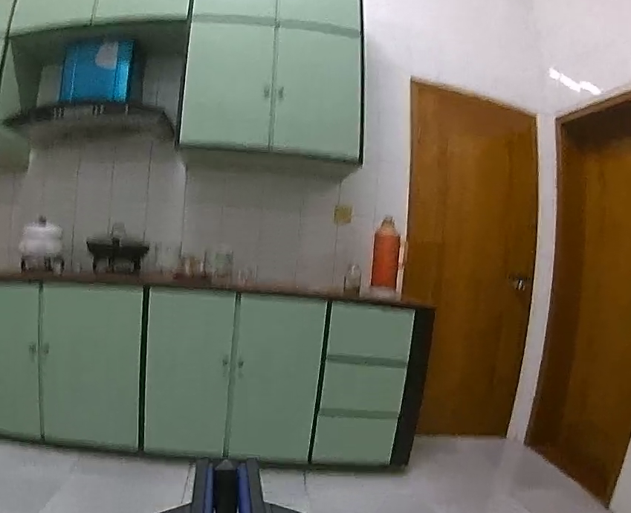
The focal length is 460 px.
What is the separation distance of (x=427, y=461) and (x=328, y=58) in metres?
1.955

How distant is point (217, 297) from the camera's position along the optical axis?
1747 mm

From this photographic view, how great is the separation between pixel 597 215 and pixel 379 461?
1910 mm

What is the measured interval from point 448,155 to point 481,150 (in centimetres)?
24.0

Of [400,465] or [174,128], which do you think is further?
[174,128]

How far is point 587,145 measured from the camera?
8.013 ft

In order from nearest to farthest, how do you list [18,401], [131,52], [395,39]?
[18,401] < [131,52] < [395,39]

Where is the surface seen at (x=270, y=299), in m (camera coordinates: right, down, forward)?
(-0.178, 0.168, 1.780)

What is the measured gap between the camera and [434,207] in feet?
8.149

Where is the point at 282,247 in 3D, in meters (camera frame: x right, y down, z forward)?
(-0.169, -0.047, 2.333)

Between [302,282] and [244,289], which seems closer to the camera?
[244,289]

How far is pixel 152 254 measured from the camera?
6.544 feet

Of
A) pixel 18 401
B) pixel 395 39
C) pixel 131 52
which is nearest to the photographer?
pixel 18 401

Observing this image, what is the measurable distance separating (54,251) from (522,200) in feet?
8.477

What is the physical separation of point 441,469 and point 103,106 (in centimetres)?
228.3

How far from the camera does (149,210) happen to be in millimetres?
2220

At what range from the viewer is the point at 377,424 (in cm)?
185.2

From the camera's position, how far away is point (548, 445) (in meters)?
2.412

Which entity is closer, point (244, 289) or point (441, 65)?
point (244, 289)

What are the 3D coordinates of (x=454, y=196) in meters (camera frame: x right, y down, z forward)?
(0.792, -0.361, 2.507)

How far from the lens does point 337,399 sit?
1.823 metres

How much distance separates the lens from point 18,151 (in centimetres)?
195.6

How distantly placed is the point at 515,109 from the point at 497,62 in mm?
319
